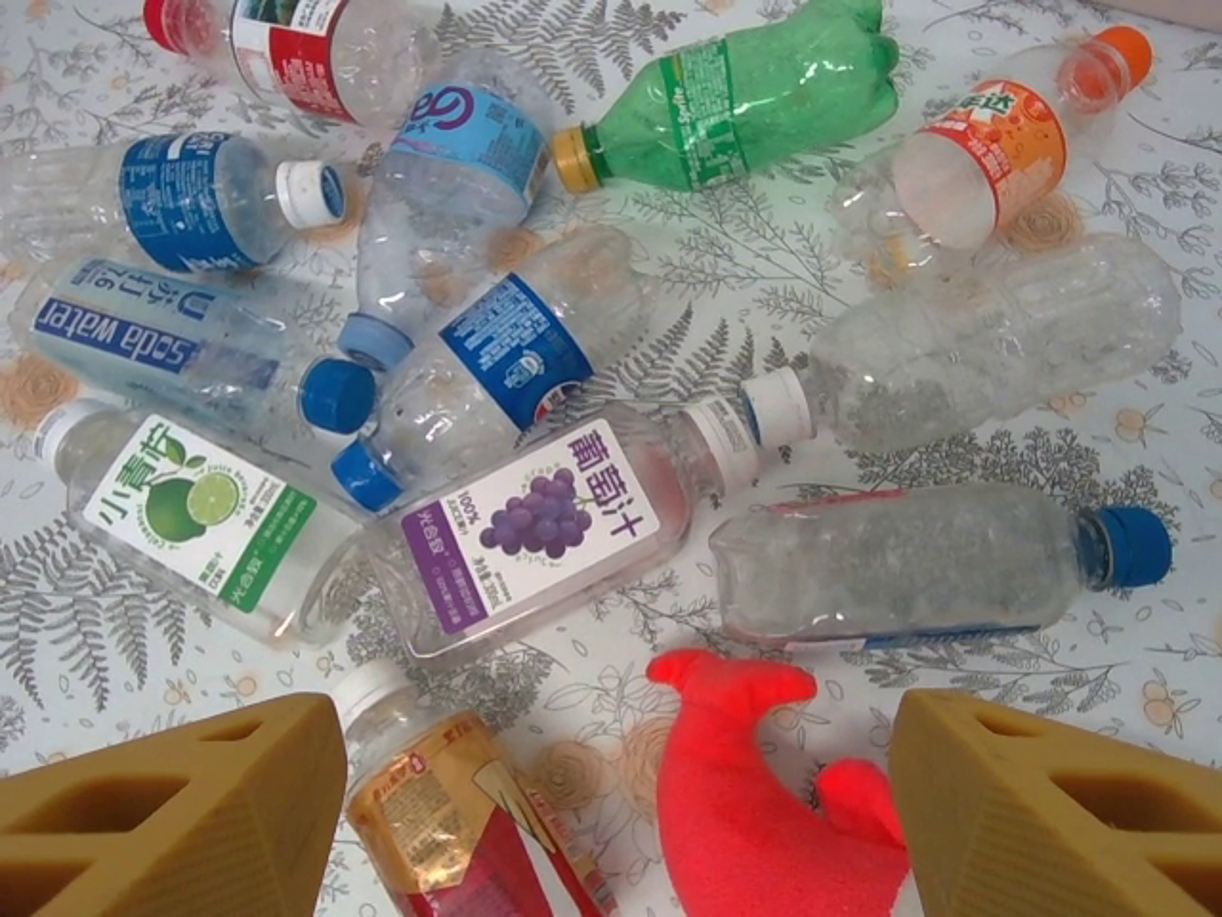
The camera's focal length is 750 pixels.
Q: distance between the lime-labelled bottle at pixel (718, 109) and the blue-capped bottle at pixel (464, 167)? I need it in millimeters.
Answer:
Looks like 117 millimeters.
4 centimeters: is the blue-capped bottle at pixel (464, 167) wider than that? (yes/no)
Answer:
Yes.
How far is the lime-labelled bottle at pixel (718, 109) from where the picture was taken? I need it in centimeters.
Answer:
33.2 centimeters or so.
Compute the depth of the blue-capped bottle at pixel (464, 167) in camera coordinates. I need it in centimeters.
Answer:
It's about 34.3 centimeters away.
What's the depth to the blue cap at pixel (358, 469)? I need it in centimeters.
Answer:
The camera is 31.2 centimeters from the blue cap at pixel (358, 469).
